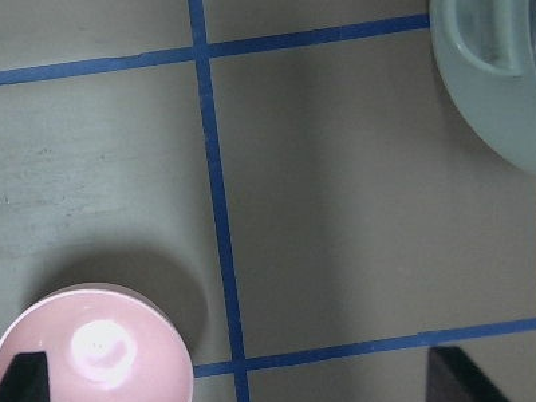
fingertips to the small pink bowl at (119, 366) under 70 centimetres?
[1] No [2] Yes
2
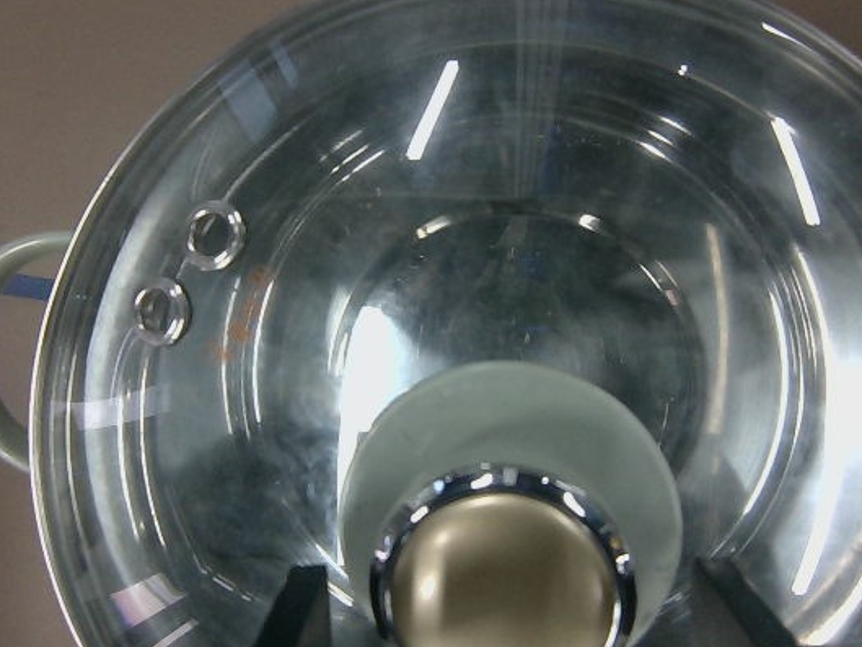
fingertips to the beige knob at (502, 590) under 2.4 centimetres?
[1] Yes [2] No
2
